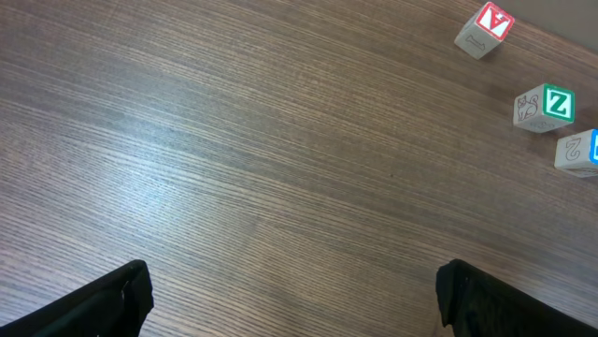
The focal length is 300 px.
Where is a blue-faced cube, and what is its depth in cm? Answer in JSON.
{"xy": [576, 159], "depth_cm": 25.9}
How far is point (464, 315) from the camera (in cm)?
8.4
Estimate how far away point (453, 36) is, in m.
0.291
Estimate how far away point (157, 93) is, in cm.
24.6
